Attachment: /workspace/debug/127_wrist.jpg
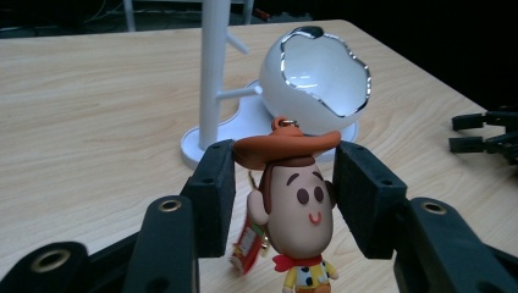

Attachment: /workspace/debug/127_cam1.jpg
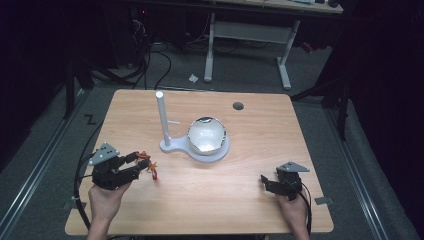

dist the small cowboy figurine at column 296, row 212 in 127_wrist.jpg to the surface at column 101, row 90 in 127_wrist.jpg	13.6 inches
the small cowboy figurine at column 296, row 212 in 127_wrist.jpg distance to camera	3.4 inches
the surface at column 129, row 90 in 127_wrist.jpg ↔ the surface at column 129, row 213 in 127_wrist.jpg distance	7.3 inches
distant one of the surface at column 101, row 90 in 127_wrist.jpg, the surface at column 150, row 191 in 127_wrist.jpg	The surface at column 101, row 90 in 127_wrist.jpg
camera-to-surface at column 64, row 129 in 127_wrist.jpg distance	11.3 inches
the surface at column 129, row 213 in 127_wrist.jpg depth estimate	9.3 inches
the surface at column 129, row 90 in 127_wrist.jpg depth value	13.8 inches
